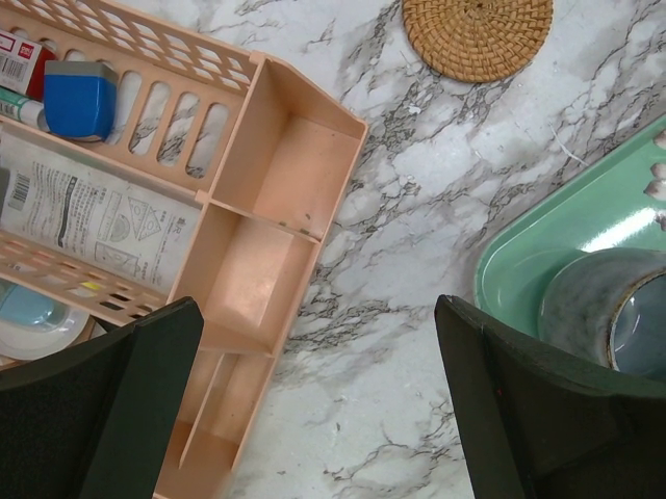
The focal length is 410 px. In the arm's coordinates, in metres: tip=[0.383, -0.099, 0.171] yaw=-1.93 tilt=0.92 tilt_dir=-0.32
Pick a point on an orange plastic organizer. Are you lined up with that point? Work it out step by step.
Orange plastic organizer: pixel (269, 191)
Going straight down, the gripper lands at: (336, 290)
Error right in the image ≈ -0.050 m
Error up in the image ≈ 0.073 m
Image right, in the arm's axes = (cos(yaw), sin(yaw)) = (cos(-1.93), sin(-1.93)) = (-0.352, -0.936)
Image up, in the arm's axes = (-sin(yaw), cos(yaw)) = (0.936, -0.352)
Move = error right * image right + error up * image up = -0.050 * (-0.352, -0.936) + 0.073 * (0.936, -0.352) = (0.086, 0.021) m
Goal = tip + move = (0.383, -0.099) + (0.086, 0.021) = (0.469, -0.078) m
Length of the move = sqrt(0.086^2 + 0.021^2) = 0.089 m
Lined up (within 0.02 m)? 0.089 >= 0.02, so no
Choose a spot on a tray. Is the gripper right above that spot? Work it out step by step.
Tray: pixel (602, 210)
Going straight down, the gripper lands at: (336, 290)
Error right in the image ≈ 0.191 m
Error up in the image ≈ 0.057 m
Image right, in the arm's axes = (cos(yaw), sin(yaw)) = (cos(-1.93), sin(-1.93)) = (-0.352, -0.936)
Image up, in the arm's axes = (-sin(yaw), cos(yaw)) = (0.936, -0.352)
Move = error right * image right + error up * image up = 0.191 * (-0.352, -0.936) + 0.057 * (0.936, -0.352) = (-0.014, -0.199) m
Goal = tip + move = (0.383, -0.099) + (-0.014, -0.199) = (0.369, -0.298) m
Length of the move = sqrt((-0.014)^2 + (-0.199)^2) = 0.199 m
Lined up (within 0.02 m)? 0.199 >= 0.02, so no
